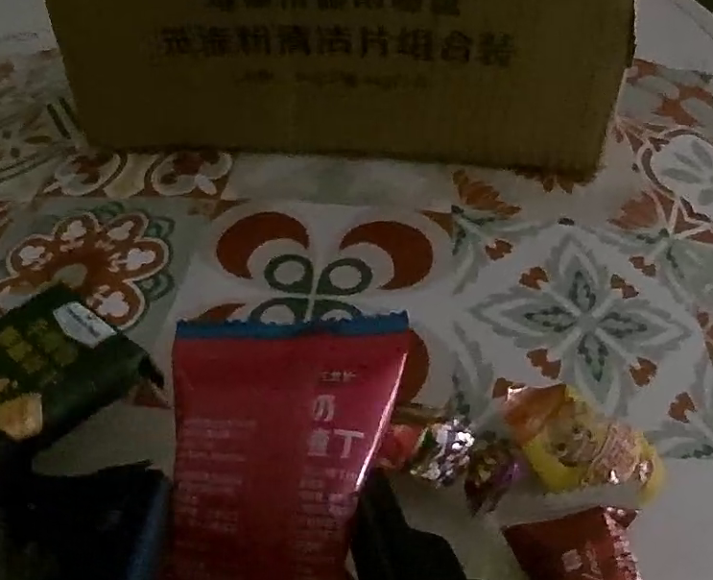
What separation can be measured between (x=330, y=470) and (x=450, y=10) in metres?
0.161

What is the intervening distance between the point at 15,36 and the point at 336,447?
0.486 metres

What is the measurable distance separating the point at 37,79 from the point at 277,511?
352 mm

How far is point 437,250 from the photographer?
20.6cm

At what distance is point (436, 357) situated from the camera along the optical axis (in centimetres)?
17.3

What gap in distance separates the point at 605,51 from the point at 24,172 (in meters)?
0.260

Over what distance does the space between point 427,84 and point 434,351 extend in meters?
0.103

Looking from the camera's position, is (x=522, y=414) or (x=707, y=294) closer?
(x=522, y=414)

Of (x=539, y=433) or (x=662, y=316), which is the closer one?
(x=539, y=433)

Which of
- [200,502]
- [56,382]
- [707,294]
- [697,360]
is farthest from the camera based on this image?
[707,294]

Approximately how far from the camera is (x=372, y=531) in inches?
3.68

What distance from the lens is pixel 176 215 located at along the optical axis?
22.1cm

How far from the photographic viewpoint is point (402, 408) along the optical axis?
157 mm

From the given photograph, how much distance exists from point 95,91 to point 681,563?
27.1 centimetres

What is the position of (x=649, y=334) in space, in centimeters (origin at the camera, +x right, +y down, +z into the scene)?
(9.8, 1.3, 18.0)

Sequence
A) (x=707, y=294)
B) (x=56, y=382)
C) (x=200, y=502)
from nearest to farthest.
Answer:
(x=200, y=502), (x=56, y=382), (x=707, y=294)

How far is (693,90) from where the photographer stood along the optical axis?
0.312 meters

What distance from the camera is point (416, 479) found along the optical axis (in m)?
0.134

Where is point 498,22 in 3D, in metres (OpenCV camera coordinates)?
(0.053, -0.094, 0.191)

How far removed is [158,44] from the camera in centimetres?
20.9

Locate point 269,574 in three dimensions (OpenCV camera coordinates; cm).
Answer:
(-1.5, 5.3, 10.0)

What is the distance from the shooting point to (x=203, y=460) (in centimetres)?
10.9

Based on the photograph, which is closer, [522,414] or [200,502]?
[200,502]
